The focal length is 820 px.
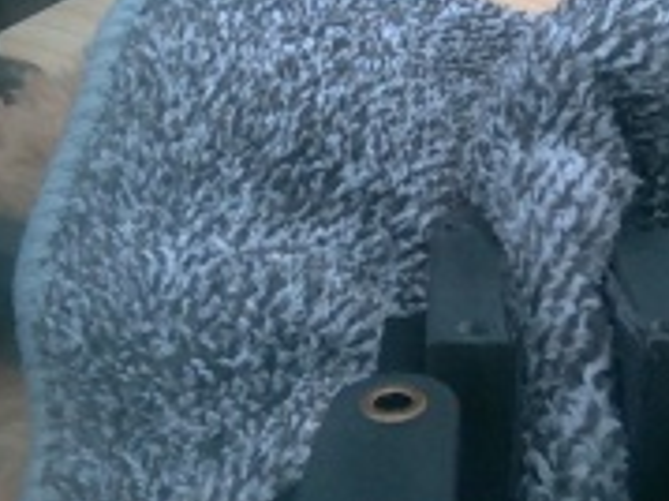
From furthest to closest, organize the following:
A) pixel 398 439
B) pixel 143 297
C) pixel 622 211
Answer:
pixel 143 297
pixel 622 211
pixel 398 439

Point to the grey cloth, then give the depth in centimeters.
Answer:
[297, 207], 11.4 centimeters

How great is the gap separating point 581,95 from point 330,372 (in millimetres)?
44

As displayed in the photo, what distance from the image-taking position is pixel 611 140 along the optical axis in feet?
0.294

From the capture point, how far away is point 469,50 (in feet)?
0.362

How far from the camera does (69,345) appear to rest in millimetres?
119

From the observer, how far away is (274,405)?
3.98 inches

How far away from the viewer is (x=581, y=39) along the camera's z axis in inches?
3.55

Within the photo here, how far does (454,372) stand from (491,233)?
24 millimetres

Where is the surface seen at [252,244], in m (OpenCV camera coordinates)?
(-0.011, -0.001, 0.114)

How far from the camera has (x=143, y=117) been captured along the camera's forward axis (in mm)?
132

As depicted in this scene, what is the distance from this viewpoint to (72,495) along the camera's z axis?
11.3cm

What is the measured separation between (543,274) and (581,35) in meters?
0.029

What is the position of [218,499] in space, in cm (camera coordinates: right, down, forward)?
(-1.3, 2.9, 9.8)

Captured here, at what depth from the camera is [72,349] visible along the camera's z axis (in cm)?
11.9

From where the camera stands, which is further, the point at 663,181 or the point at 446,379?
the point at 663,181

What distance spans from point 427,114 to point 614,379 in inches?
1.79

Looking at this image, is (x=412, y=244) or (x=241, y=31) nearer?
(x=412, y=244)
